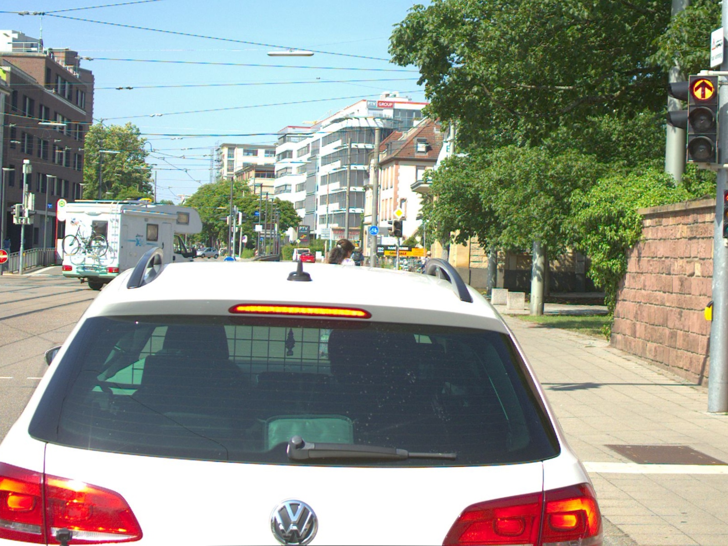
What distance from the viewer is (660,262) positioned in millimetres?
20964

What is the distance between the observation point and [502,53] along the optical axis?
26341mm

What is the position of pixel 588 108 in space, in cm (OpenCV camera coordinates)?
(417, -301, 2894)

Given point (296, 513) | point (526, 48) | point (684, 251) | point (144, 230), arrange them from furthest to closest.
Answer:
1. point (144, 230)
2. point (526, 48)
3. point (684, 251)
4. point (296, 513)

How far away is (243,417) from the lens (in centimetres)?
380

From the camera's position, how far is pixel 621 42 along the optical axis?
27.7 m

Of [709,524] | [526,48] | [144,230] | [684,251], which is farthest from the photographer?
[144,230]

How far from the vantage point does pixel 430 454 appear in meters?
3.70

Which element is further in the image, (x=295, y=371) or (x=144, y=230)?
(x=144, y=230)

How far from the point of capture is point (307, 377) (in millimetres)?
3738

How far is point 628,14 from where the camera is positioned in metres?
24.0

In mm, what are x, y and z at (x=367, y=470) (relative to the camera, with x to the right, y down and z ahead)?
(9, 462, 3668)

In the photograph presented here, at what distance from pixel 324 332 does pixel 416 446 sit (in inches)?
17.5

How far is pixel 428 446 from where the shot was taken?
3.70 meters

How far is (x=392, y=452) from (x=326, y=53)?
54.8 meters

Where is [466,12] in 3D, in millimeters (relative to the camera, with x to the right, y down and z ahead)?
(1724, -4336, 26169)

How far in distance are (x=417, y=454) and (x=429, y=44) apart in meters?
24.7

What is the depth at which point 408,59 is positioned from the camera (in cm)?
2783

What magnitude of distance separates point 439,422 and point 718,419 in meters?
11.1

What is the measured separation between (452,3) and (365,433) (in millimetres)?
22483

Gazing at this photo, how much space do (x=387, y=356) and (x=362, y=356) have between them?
0.21 ft

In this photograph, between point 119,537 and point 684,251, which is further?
point 684,251
